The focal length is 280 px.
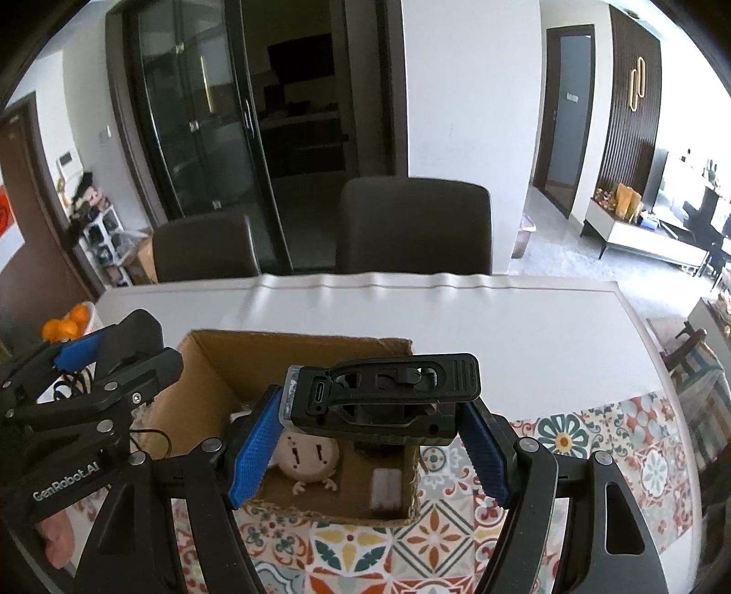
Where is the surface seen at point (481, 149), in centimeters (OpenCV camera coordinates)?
(50.4, -74.4, 104.1)

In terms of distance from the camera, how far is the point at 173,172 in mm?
1236

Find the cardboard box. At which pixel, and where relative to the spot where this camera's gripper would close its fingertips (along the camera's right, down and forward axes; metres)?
(205, 388), offset (-0.193, 0.050, 0.153)

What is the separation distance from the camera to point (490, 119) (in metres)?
0.93

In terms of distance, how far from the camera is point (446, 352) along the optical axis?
40.8cm

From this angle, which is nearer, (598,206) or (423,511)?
(423,511)

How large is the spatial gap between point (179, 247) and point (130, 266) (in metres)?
1.33

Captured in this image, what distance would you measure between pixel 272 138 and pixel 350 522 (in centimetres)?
343.1

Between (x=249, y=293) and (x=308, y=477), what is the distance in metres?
0.39

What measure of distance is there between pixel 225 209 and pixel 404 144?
110.0 cm

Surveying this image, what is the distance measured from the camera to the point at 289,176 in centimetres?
300.8

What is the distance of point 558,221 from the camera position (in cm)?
220.4

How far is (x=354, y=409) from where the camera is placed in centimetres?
9.6

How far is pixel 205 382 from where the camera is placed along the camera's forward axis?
282 millimetres

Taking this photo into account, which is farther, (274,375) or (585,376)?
(585,376)

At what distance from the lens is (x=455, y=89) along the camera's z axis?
84.8 centimetres

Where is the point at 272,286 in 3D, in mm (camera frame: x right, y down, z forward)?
(-193, -56, 537)

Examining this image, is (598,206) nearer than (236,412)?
No

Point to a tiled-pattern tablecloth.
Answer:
[594, 447]
